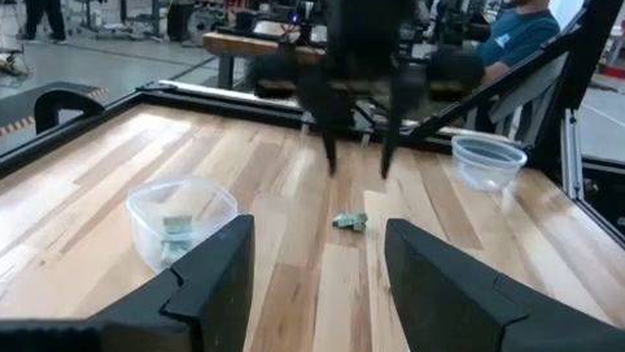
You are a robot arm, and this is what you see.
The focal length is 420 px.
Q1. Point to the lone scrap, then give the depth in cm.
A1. (350, 221), 48.1 cm

